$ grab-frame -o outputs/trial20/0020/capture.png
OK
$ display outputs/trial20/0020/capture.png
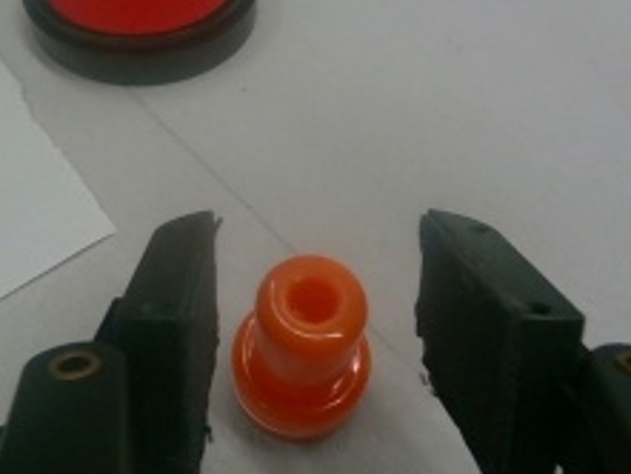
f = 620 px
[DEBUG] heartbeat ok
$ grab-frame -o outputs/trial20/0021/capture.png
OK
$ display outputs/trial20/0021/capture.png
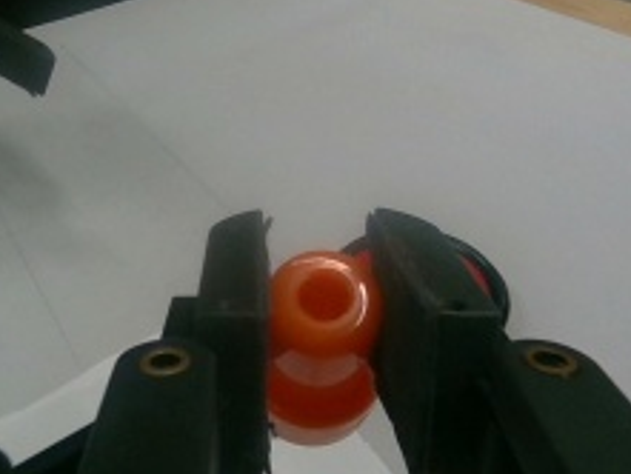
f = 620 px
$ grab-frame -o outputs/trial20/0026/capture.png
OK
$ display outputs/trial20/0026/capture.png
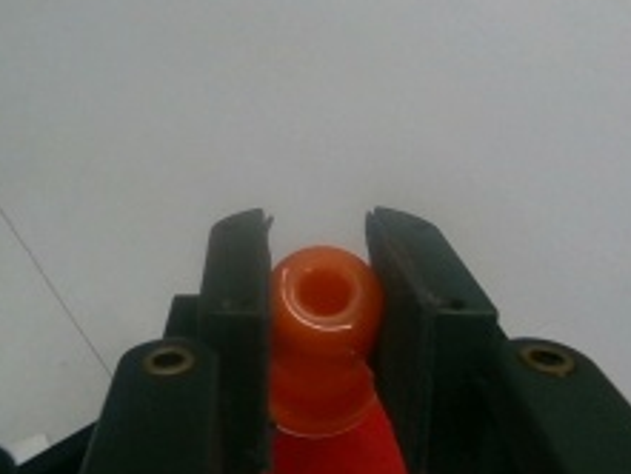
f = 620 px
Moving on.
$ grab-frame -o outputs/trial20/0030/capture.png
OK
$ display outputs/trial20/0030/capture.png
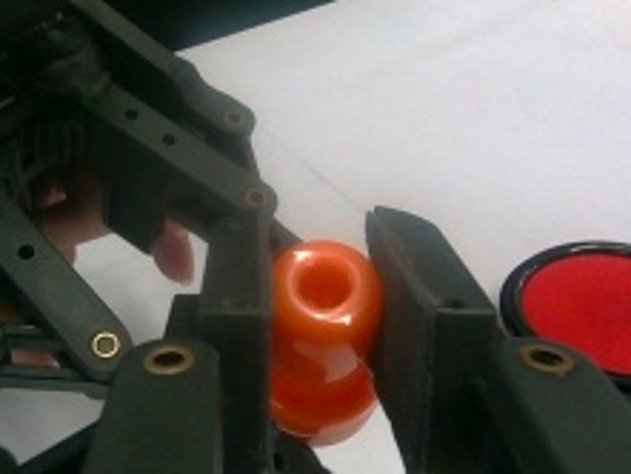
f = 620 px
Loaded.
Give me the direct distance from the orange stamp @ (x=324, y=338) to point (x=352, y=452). 11.4 centimeters.
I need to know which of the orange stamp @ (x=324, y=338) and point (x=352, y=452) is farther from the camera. Point (x=352, y=452).
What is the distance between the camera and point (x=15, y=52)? 12.2 centimeters.
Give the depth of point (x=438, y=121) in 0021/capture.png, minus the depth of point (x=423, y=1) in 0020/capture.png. 14.4 centimeters.
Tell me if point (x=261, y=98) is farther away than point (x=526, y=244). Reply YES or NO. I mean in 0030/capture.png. YES.
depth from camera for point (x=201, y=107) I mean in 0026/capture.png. 22.4 centimeters.
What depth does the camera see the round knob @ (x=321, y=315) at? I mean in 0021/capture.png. 9.2 centimeters.
